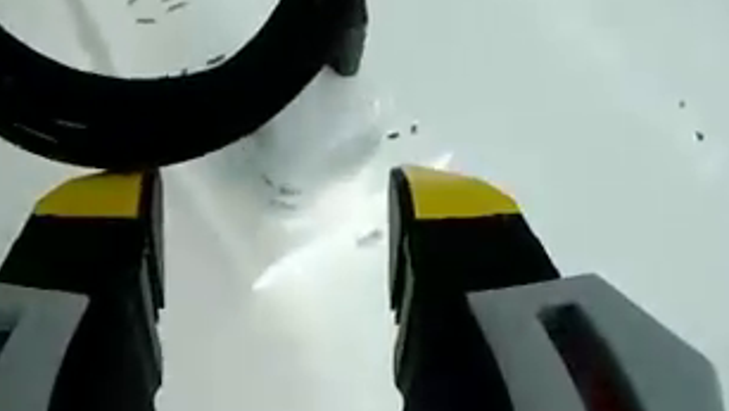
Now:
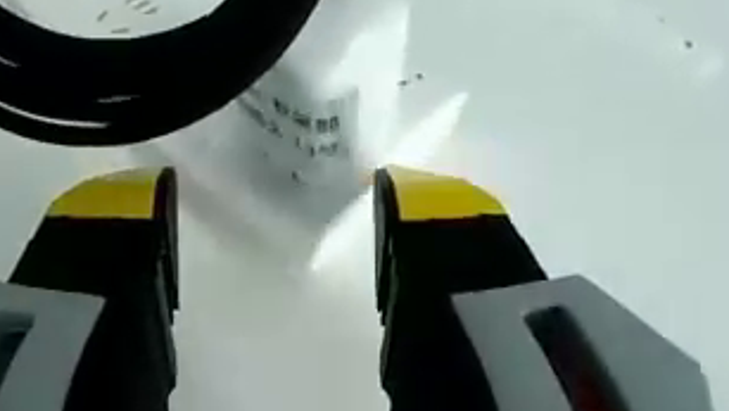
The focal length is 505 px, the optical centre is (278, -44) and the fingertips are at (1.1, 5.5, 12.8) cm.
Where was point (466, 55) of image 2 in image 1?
[476, 96]
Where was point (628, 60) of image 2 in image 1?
[633, 140]
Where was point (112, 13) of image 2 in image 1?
out of view
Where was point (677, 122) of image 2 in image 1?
[657, 220]
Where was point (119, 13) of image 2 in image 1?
[149, 0]
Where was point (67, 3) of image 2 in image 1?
out of view
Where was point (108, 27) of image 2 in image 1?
[135, 14]
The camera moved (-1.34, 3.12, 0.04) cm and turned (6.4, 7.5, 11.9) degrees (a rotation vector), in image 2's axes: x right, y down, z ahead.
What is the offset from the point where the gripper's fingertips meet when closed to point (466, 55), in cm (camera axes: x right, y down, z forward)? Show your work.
In image 1: (476, 96)
Lens distortion: significant, but it mostly cancels in the depth
Corrected for the turn = (476, 96) rotated by (-6.4, -7.5, -11.9) degrees = (438, 113)
Parallax in y = 113 - 55 = 58 px
Pixels from centre = 113 - (-44) = 157 px
Depth = (focal length · move down - pixels from centre · move ahead) / parallax = (505 · 3.12 - 157 · 0.04) / 58 = (1575.6 - 6.28) / 58 = 1569.32 / 58 = 27.1 cm
Right of the camera ≈ 10.7 cm
Down from the camera ≈ 5.7 cm
From the fingertips = (right, down, depth) - fingertips = (10.7, 5.7, 27.1) - (1.1, 5.5, 12.8) = (9.6, 0.2, 14.3) cm
Would closing now pinch that exact spot? no
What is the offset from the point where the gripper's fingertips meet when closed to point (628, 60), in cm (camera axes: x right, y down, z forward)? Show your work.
In image 1: (633, 140)
Lens distortion: significant, but it mostly cancels in the depth
Corrected for the turn = (633, 140) rotated by (-6.4, -7.5, -11.9) degrees = (587, 119)
Parallax in y = 119 - 60 = 59 px
Pixels from centre = 119 - (-44) = 163 px
Depth = (focal length · move down - pixels from centre · move ahead) / parallax = (505 · 3.12 - 163 · 0.04) / 59 = (1575.6 - 6.52) / 59 = 1569.08 / 59 = 26.6 cm
Right of the camera ≈ 22.7 cm
Down from the camera ≈ 6.7 cm
From the fingertips = (right, down, depth) - fingertips = (22.7, 6.7, 26.6) - (1.1, 5.5, 12.8) = (21.6, 1.2, 13.8) cm
Would closing now pinch that exact spot? no
